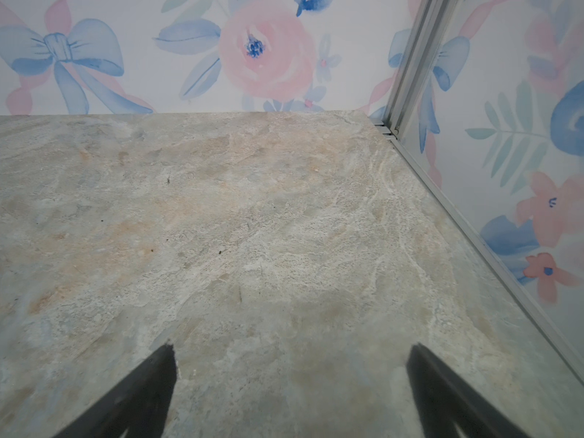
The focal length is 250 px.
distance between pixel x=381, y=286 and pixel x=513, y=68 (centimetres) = 27.6
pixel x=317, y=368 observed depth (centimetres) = 16.9
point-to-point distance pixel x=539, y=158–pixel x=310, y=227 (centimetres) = 24.9
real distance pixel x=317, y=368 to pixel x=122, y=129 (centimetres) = 37.4
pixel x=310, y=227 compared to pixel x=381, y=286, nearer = pixel x=381, y=286
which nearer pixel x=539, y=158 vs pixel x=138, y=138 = pixel x=539, y=158
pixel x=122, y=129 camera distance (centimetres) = 34.3
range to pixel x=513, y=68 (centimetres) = 26.9
